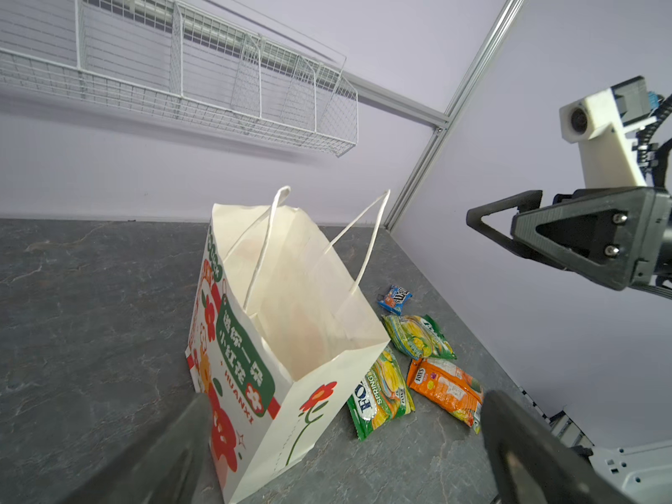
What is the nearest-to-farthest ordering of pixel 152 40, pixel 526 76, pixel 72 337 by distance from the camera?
1. pixel 72 337
2. pixel 152 40
3. pixel 526 76

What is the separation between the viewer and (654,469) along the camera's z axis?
364mm

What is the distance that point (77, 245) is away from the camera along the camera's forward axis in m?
0.52

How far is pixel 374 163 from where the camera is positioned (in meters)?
0.90

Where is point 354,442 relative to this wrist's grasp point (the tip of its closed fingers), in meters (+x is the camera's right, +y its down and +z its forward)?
(0.030, 0.237, 0.364)

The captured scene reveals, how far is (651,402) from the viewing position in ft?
1.94

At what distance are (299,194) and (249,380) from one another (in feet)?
2.12

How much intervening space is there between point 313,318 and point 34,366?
368 millimetres

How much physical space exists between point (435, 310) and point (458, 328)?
7.4cm

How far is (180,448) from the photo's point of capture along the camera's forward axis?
0.08 m

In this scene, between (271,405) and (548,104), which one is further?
(548,104)

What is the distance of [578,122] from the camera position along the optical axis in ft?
0.77

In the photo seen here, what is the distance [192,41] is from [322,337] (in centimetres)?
52.1

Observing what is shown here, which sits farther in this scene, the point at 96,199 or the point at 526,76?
the point at 526,76

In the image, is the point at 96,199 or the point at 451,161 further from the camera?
the point at 451,161

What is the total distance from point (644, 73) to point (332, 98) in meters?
0.67

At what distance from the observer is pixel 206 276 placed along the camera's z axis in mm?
309

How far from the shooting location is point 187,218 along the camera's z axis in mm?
698

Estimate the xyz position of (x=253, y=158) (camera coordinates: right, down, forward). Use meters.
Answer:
(-0.202, -0.215, 0.695)

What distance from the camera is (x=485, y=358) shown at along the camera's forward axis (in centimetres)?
74.2

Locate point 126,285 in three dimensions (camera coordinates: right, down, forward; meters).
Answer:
(-0.366, 0.055, 0.502)

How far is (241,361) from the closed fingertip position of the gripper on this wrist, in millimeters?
173

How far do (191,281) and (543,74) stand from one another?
0.97 meters

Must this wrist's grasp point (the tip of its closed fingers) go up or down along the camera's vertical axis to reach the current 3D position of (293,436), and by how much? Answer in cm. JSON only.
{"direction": "down", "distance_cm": 13.4}

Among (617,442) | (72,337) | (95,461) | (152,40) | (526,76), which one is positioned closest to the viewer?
(95,461)

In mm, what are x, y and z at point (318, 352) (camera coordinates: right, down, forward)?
(-21, 118, 360)

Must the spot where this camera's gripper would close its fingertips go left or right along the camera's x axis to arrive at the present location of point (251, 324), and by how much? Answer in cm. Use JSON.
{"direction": "left", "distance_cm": 6.6}
